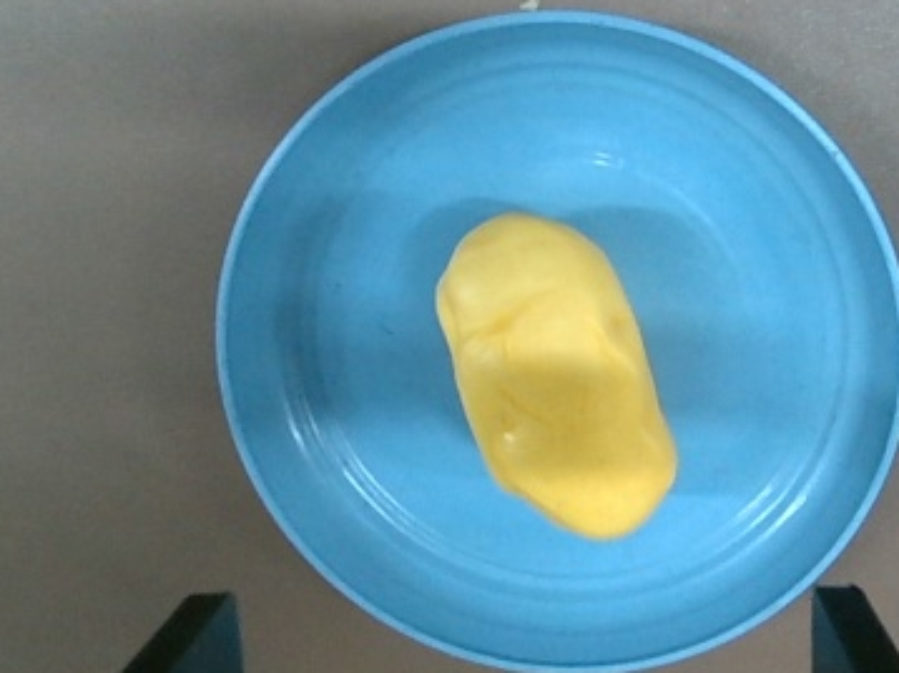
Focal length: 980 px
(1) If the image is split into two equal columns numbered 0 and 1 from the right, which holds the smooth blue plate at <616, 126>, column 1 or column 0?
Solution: column 0
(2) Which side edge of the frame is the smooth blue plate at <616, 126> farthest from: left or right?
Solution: left
